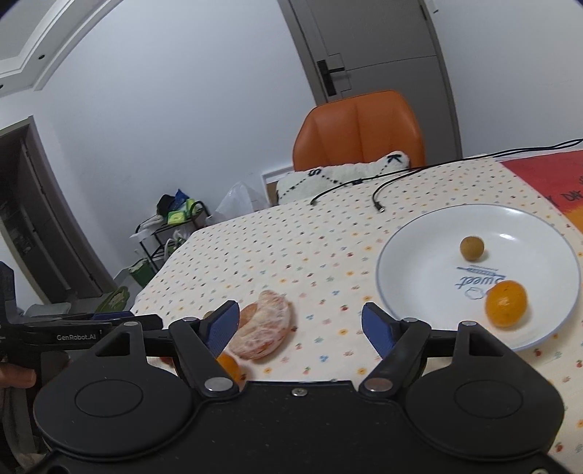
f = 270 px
Query: Is the camera more than 50 cm away from the plate seen at [408, 263]? Write 1 for yes and 0 for no.
Result: 0
Query: Which is further into the scene, the surface at [231, 80] or the peeled citrus seen at [264, 330]?
Result: surface at [231, 80]
Query: Is the orange seen at [507, 303] further away from the camera than the small brown fruit seen at [472, 248]? Write 1 for yes and 0 for no.
Result: 0
Query: In this picture, how far from the camera is the surface at [277, 433]? Measure in cm. Just the number.
Result: 4.3
Query: What's the distance to the surface at [470, 135] from the camera position? Measure in cm. Just the number.
Result: 132.9
